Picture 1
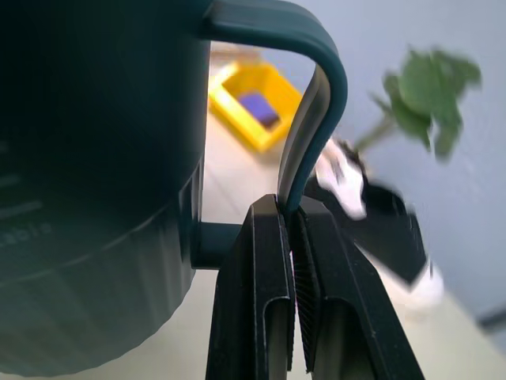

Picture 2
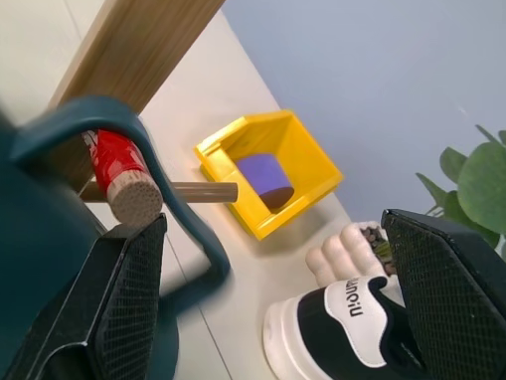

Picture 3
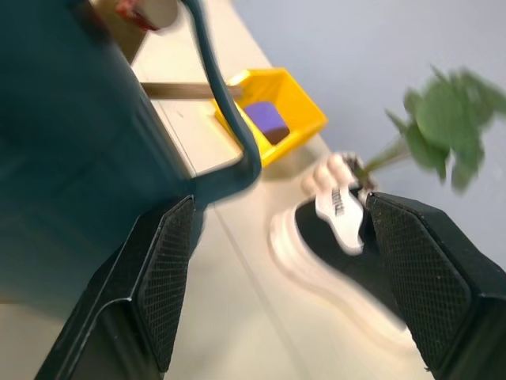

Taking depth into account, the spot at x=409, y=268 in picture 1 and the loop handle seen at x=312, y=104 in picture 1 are 41.2 cm apart.
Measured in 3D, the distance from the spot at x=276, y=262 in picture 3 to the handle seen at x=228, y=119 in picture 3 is 27.8 cm.
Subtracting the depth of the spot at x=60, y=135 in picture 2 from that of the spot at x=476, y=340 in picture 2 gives -2.8 cm.
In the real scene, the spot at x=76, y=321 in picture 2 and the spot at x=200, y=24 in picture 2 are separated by 8.4 cm, point to point.
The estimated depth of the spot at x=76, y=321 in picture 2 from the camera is 5.9 cm.
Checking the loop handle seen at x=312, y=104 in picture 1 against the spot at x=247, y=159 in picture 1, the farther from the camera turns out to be the spot at x=247, y=159 in picture 1.
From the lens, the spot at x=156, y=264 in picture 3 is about 6.6 cm away.
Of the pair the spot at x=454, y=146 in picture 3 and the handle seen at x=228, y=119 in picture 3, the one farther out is the spot at x=454, y=146 in picture 3.
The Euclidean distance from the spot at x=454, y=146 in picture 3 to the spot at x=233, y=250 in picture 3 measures 28.8 cm.
